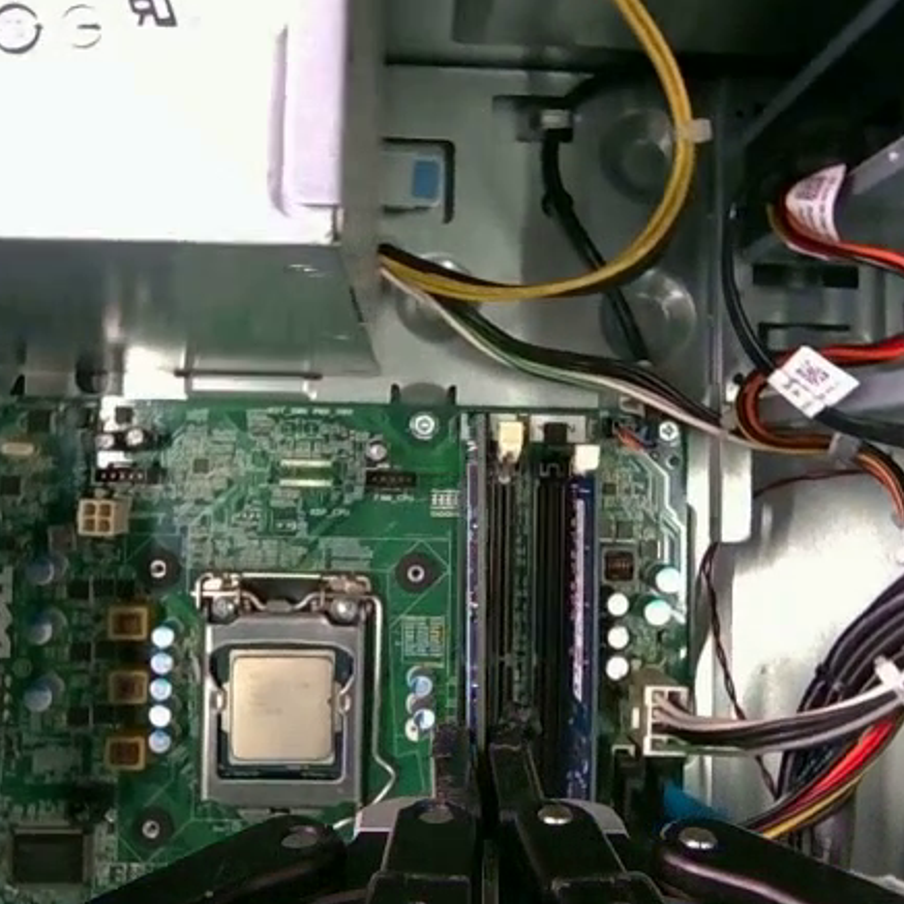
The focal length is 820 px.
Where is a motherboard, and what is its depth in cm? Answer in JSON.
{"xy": [172, 623], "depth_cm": 23.7}
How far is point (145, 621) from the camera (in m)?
0.230
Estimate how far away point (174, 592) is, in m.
0.238
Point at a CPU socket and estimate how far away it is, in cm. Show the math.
Location: (288, 679)
Opposite edges: (205, 690), (367, 690)
Span in the image = 367 - 205 = 162 px
True span ~ 4.5 cm
Distance from the camera = focal length * true span / span in the image = 820 * 4.5 / 162 = 22.8 cm
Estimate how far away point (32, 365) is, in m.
0.236
